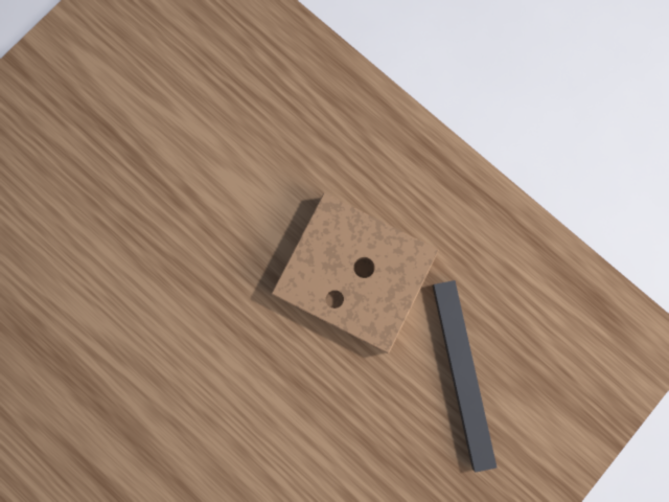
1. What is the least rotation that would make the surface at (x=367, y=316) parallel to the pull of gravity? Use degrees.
approx. 90°
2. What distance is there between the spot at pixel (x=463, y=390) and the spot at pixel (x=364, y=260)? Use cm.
approx. 8 cm
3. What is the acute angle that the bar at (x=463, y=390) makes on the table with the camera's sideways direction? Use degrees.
approx. 79°
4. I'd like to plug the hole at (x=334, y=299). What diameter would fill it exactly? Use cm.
approx. 1 cm
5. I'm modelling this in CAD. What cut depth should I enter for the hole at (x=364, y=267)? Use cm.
approx. 1 cm
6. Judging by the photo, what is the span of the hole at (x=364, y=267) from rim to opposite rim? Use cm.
approx. 1 cm
